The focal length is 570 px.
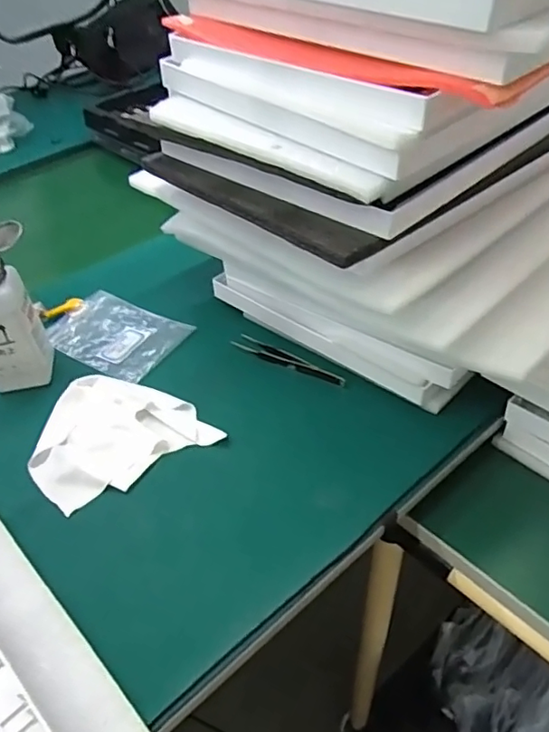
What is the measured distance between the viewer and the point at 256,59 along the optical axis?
0.44 metres

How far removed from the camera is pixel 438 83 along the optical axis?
0.35 meters

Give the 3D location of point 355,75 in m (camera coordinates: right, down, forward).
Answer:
(0.052, -0.187, 0.394)

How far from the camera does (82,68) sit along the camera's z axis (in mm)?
1208

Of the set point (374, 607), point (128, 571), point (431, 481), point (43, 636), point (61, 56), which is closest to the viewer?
point (43, 636)

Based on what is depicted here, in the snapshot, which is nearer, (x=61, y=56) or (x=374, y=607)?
(x=374, y=607)

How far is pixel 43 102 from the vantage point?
3.497 feet

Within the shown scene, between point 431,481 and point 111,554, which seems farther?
point 431,481

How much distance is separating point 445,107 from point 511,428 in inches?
9.90

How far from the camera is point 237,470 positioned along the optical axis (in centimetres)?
44.2

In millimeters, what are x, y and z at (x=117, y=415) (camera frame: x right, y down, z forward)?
(-135, 44, 476)

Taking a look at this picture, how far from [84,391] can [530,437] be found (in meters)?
0.38

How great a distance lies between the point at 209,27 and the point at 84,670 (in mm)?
479

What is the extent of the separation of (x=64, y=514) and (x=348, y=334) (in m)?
0.27

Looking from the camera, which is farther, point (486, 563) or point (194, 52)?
point (194, 52)

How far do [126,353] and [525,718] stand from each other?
550 mm

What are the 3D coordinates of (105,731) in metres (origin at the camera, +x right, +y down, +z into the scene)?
(-0.093, 0.200, 0.288)

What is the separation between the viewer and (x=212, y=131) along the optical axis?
0.45 m

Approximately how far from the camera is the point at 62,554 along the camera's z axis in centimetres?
38.6

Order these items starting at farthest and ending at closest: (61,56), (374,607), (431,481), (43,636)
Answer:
(61,56)
(374,607)
(431,481)
(43,636)

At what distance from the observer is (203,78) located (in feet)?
1.52

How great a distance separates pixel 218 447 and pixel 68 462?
0.404ft

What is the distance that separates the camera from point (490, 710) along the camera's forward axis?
57.6 centimetres
